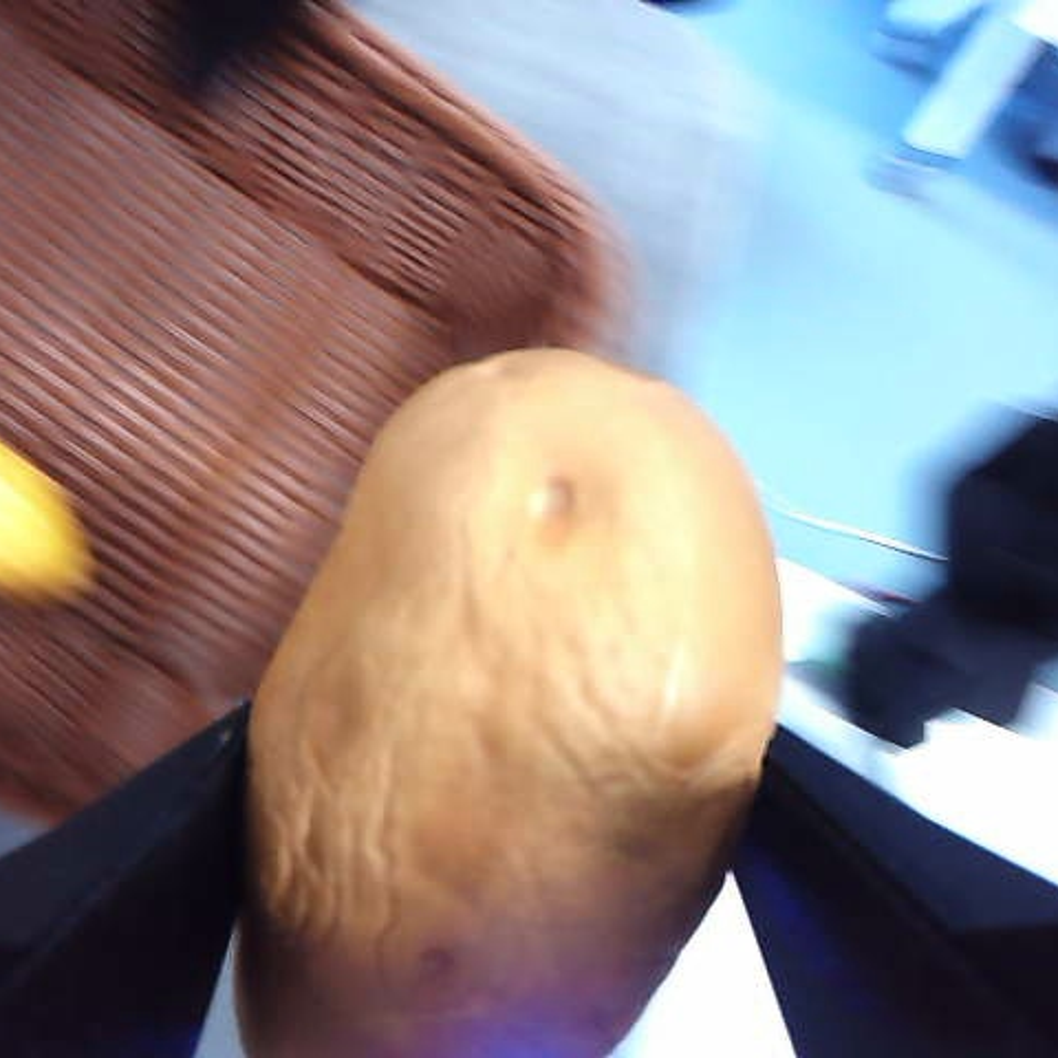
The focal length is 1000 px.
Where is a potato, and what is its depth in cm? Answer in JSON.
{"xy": [516, 704], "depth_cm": 9.4}
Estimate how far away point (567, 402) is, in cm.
10.4
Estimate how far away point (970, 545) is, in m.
0.35
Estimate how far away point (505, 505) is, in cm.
9.7
